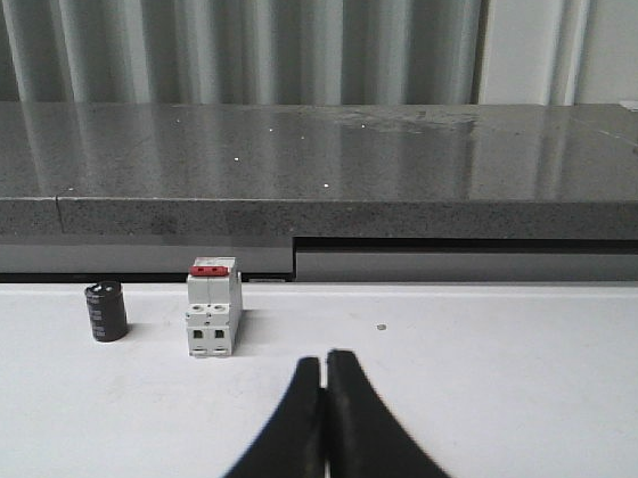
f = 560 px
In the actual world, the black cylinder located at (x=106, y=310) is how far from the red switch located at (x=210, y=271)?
My estimate is 99 millimetres.
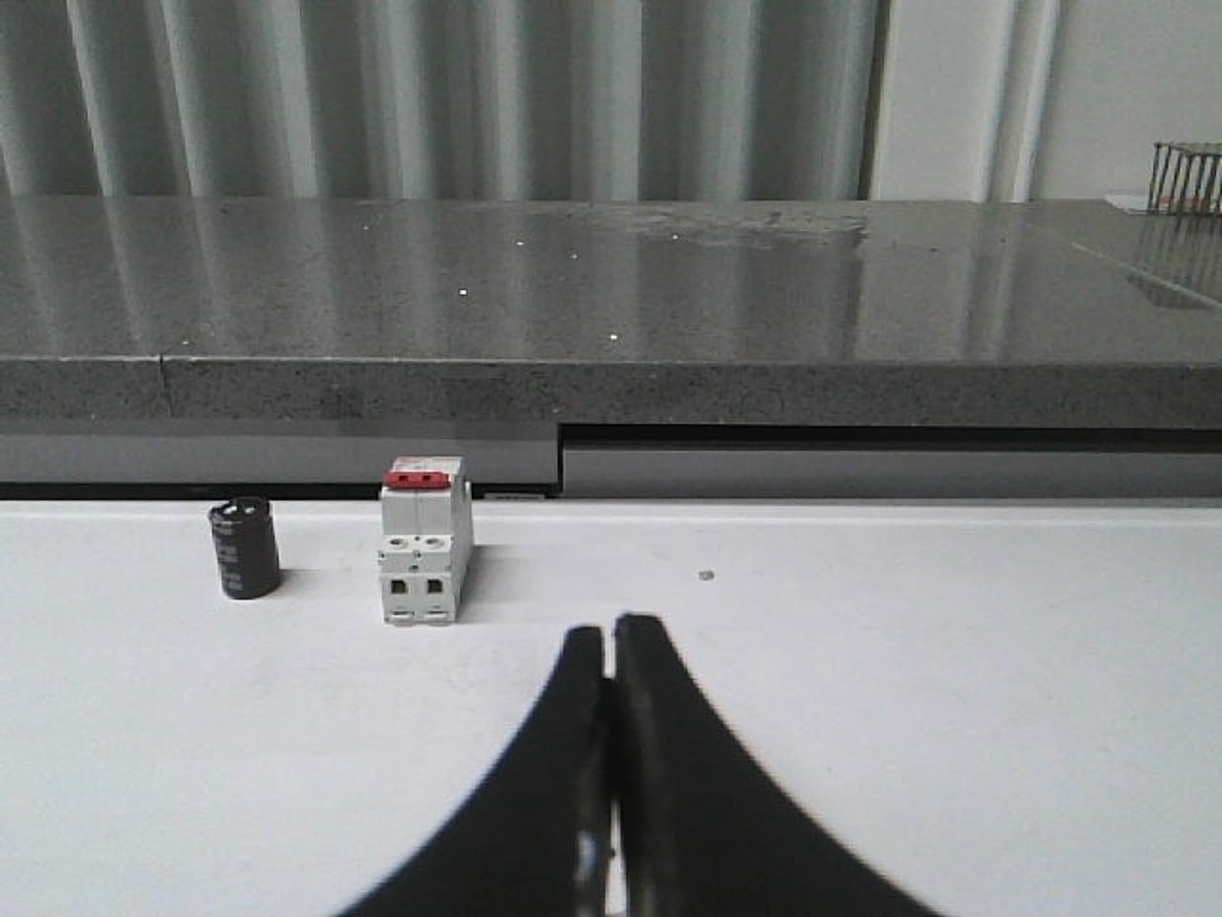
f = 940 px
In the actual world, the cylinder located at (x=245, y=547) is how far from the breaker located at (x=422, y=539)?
My estimate is 95 millimetres.
